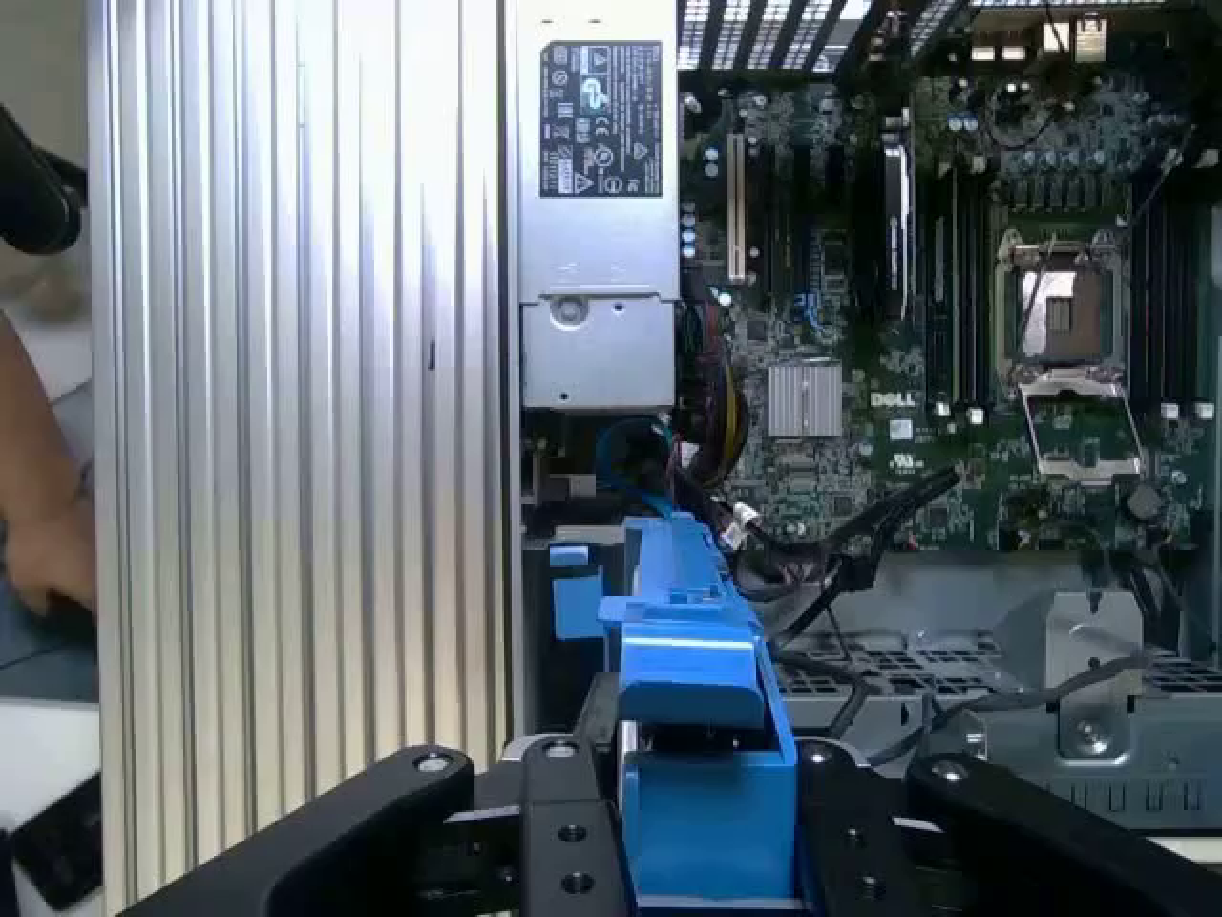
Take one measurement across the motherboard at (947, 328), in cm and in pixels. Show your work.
Actual size ≈ 27.7 cm
Edge pixels: (941, 77), (953, 547)
Size in the image = sqrt((953 - 941)^2 + (547 - 77)^2) = 470 px
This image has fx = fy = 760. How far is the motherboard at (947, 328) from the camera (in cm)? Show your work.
Distance = focal length * actual size / size in the image = 760 * 27.7 / 470 = 44.8 cm
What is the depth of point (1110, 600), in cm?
37.4
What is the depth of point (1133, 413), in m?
0.449
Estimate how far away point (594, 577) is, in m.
0.323
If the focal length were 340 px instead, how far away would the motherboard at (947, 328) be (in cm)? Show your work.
Distance = focal length * actual size / size in the image = 340 * 27.7 / 470 = 20.0 cm
